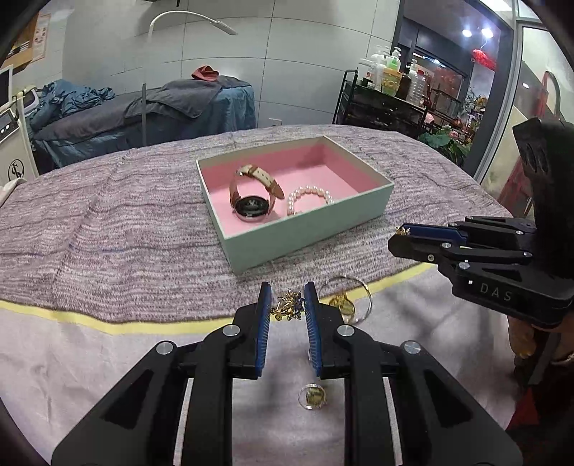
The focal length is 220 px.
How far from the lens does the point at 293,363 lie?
0.14 metres

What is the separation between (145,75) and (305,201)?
173.6cm

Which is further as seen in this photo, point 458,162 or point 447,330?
point 458,162

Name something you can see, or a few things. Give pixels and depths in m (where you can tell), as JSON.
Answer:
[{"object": "small ring", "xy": [312, 396]}, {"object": "pearl bracelet", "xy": [309, 197]}, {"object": "mint box", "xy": [305, 237], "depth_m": 0.211}, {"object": "gold charm", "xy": [346, 299], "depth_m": 0.173}, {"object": "tan-strapped watch", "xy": [251, 201], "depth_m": 0.255}]

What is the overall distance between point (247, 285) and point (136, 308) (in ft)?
0.34

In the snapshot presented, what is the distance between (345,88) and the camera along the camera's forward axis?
0.96 meters

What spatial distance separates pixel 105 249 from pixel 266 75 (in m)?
1.35

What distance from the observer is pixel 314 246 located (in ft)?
0.74

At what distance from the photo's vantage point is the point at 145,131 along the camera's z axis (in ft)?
2.13

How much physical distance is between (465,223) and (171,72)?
173.2 cm

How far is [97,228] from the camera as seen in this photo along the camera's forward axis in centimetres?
20.0

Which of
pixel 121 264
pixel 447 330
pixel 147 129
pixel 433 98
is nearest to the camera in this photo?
pixel 447 330

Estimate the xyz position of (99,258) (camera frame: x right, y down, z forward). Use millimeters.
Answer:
(-202, 30, 173)

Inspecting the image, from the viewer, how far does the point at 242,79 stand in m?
1.13

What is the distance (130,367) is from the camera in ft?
0.37

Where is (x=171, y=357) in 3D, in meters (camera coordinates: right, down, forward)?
(-0.040, 0.044, 0.060)

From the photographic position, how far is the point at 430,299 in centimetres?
17.5
